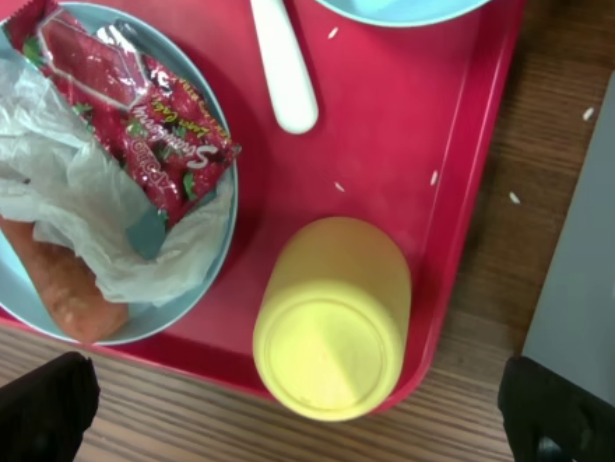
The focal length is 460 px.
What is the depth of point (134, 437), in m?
0.290
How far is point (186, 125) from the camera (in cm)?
22.4
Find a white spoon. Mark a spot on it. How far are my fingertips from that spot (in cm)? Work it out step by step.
Where the fingertips would meet: pixel (293, 377), depth: about 9.5 cm
White spoon: pixel (291, 91), depth: about 22.6 cm
Ahead = object depth - fingertip depth = 22.6 - 9.5 = 13.1 cm
Right of the fingertips: about -0.1 cm
Down from the fingertips: about -9.4 cm
Straight-line distance = sqrt(ahead^2 + right^2 + down^2) = sqrt(13.1^2 + (-0.1)^2 + (-9.4)^2) = 16.1 cm
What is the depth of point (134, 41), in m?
0.227
